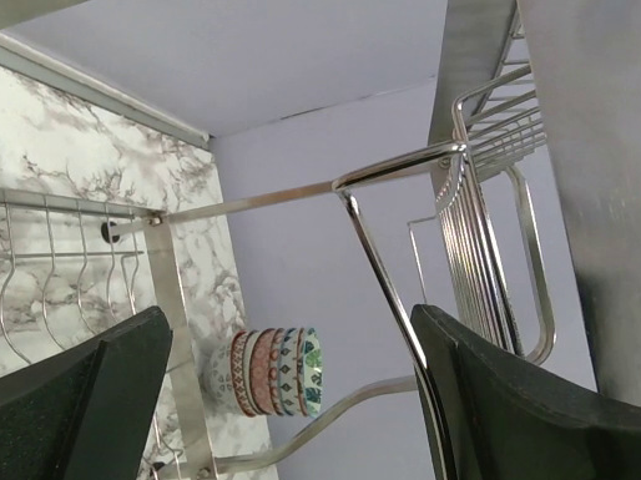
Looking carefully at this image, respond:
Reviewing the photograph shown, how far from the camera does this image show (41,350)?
39.5 cm

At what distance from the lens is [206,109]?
2.489 feet

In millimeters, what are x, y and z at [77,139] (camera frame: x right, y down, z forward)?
(-252, -105, 502)

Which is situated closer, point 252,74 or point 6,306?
point 6,306

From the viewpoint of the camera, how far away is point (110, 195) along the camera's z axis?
53.8 cm

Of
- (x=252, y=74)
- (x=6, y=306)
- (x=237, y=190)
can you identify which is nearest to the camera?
(x=6, y=306)

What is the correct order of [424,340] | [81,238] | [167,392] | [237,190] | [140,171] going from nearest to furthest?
[424,340], [81,238], [167,392], [140,171], [237,190]

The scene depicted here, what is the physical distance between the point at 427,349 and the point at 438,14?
0.584 meters

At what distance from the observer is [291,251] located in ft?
2.916

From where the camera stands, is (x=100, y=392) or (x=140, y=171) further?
(x=140, y=171)

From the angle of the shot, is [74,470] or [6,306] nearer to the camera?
[74,470]

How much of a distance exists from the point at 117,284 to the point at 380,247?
478 mm

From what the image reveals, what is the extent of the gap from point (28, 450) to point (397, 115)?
2.785ft

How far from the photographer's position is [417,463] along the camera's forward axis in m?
0.853

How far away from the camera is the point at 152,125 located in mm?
671

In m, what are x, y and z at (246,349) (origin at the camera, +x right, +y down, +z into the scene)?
(-0.096, 0.142, 0.628)

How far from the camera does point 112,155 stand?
561 mm

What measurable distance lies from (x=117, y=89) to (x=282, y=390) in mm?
428

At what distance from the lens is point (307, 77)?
2.392 feet

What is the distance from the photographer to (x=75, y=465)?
87mm

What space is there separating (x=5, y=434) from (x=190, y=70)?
1.992 feet

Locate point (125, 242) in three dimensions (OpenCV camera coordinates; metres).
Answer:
(-0.220, 0.003, 0.546)

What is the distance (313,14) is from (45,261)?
37.7 centimetres
